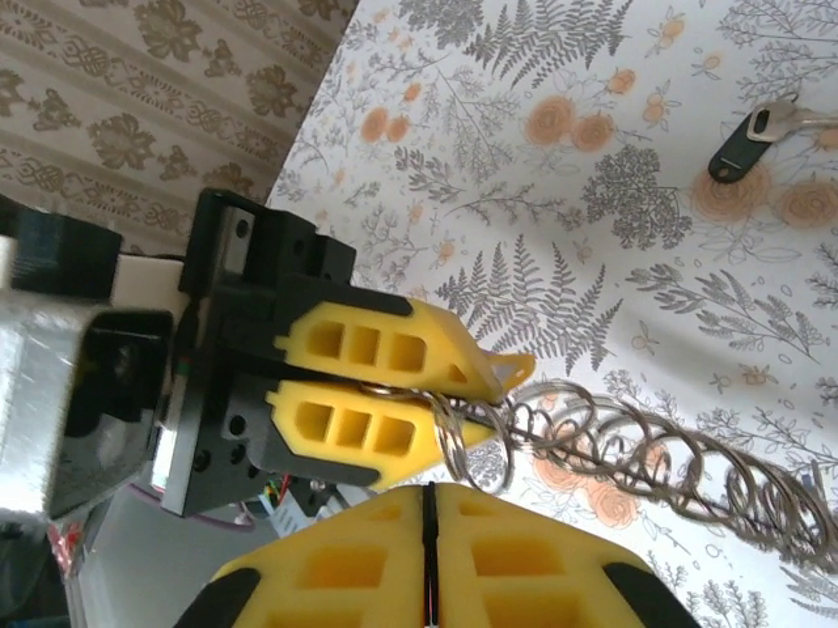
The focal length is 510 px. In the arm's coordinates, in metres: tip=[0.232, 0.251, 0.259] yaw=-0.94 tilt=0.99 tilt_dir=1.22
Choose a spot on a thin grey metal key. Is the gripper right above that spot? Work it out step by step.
Thin grey metal key: pixel (778, 118)
Going straight down, the gripper lands at: (723, 490)
Gap right in the picture ≈ 0.068 m
Gap up in the picture ≈ 0.199 m
Picture right, in the arm's axes = (cos(yaw), sin(yaw)) = (cos(-0.94), sin(-0.94)) = (0.590, -0.808)
Picture up, in the arm's axes = (-sin(yaw), cos(yaw)) = (0.808, 0.590)
Move = gap right × picture right + gap up × picture up = 0.068 × (0.590, -0.808) + 0.199 × (0.808, 0.590) = (0.201, 0.062) m
New position = tip + move = (0.232, 0.251) + (0.201, 0.062) = (0.433, 0.313) m
Distance to move = √(0.201² + 0.062²) = 0.210 m
Lined up (within 0.02 m)? 0.210 ≥ 0.02, so no
